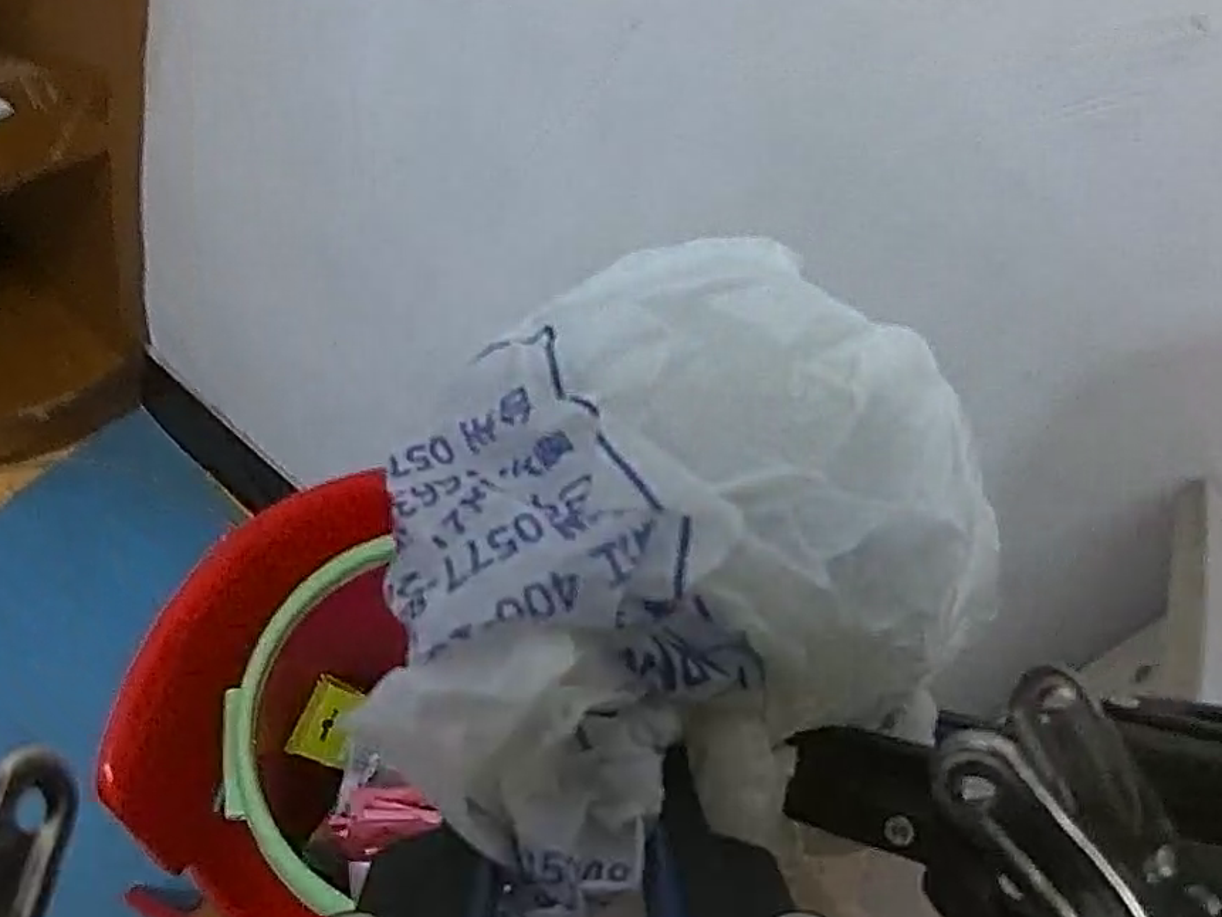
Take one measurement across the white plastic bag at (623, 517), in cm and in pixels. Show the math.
Actual span ≈ 6.9 cm
Edges: (497, 341), (783, 742)
Apparent span = sqrt((783 - 497)^2 + (742 - 341)^2) = 493 px
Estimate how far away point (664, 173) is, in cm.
46.3
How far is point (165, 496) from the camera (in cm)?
100.4
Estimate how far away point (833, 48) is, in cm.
36.1
